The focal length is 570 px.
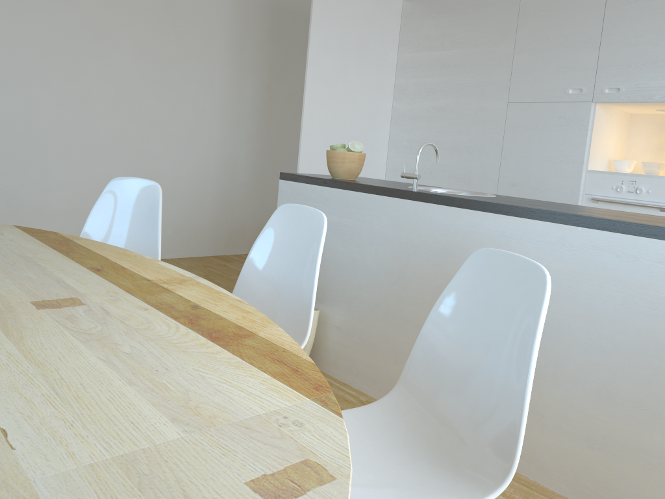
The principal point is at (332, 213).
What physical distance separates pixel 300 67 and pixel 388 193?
3.68m

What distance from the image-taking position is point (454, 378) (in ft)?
4.25

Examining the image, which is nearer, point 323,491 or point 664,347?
point 323,491

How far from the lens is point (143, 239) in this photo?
2.36 m

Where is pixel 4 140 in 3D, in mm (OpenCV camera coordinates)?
(-2386, -527, 4178)

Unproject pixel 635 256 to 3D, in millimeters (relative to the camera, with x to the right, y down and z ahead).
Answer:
(935, 135, 1774)

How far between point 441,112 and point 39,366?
403cm

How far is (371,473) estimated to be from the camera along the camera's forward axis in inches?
45.5

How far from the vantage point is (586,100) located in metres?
3.68

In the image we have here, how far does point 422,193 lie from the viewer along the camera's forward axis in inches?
94.0

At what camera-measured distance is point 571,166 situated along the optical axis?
376 centimetres

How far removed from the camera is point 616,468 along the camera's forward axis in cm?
182

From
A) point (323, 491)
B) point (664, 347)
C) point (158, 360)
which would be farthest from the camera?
point (664, 347)

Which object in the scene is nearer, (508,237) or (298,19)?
(508,237)

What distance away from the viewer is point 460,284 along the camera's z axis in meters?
1.35

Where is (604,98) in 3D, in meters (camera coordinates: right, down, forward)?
(1.70, -0.72, 3.60)

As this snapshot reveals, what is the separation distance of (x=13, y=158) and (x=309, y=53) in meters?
2.31

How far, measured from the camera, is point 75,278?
4.50 feet

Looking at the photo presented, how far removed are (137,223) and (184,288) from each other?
3.69ft

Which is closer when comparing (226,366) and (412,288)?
(226,366)

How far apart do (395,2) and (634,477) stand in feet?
12.9

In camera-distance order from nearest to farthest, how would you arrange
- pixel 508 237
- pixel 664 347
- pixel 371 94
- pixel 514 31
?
pixel 664 347, pixel 508 237, pixel 514 31, pixel 371 94

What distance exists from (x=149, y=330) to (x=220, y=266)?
13.3 ft
